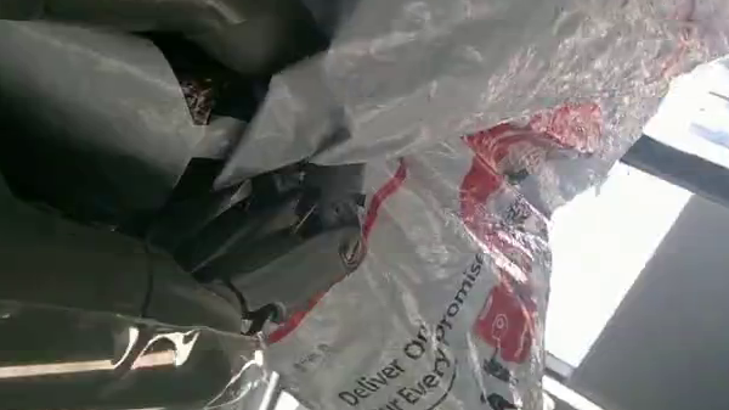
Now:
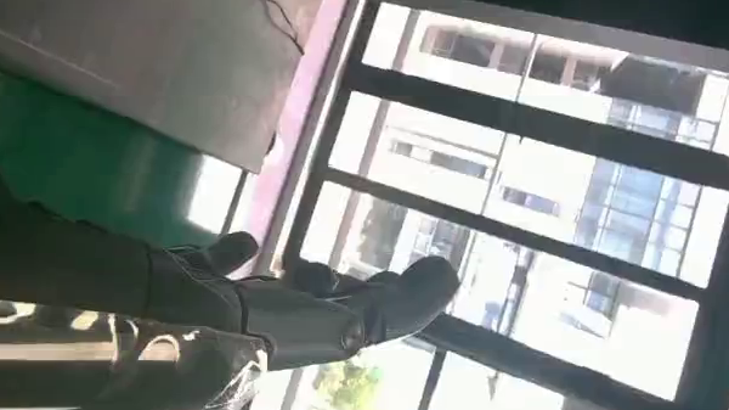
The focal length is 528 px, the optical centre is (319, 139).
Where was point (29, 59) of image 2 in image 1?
out of view
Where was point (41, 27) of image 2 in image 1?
out of view
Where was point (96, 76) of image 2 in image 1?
out of view
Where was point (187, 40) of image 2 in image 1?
out of view
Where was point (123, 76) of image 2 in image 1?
out of view
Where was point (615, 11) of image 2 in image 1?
out of view
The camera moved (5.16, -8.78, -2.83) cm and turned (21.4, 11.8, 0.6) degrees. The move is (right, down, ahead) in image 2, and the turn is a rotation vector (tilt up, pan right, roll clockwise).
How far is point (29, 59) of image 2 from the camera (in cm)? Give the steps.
Same point in image 1: out of view, so can't triangulate
Depth by eye ~ 31.9 cm
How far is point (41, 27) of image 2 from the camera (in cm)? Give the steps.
Same point in image 1: out of view, so can't triangulate
Depth by eye ~ 31.9 cm
